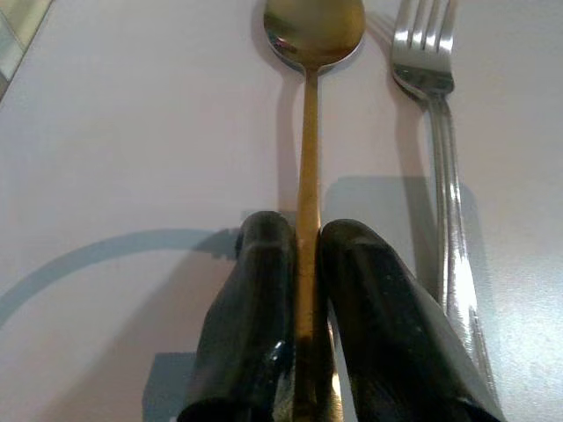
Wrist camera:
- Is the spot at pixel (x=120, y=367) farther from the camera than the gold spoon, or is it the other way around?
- the gold spoon
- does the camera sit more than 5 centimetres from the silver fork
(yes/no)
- yes
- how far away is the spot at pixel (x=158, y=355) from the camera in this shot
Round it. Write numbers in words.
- nine centimetres
